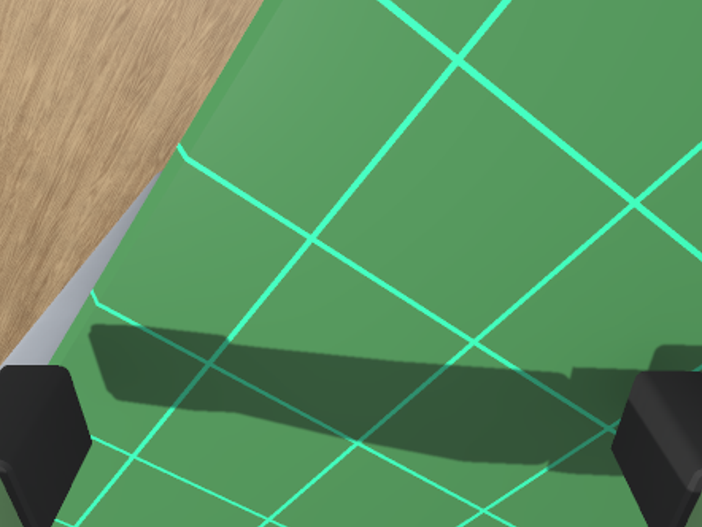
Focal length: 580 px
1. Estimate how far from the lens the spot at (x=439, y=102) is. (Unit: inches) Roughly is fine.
Maybe 3 inches.
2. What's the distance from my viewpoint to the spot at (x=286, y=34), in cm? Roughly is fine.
The depth is 7 centimeters.
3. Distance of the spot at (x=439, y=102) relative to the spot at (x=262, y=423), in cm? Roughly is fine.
Looks like 7 centimeters.
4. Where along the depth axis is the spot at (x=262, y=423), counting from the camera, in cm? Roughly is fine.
It's roughly 11 centimeters from the lens.
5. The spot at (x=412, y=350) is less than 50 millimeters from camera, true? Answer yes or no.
no
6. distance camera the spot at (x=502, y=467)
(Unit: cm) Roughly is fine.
Maybe 11 centimeters.
